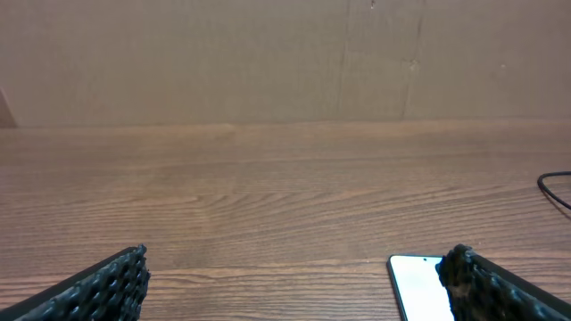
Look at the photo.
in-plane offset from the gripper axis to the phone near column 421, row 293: Right 12.7 cm; down 15.7 cm.
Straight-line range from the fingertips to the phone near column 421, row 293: 23.3 cm.
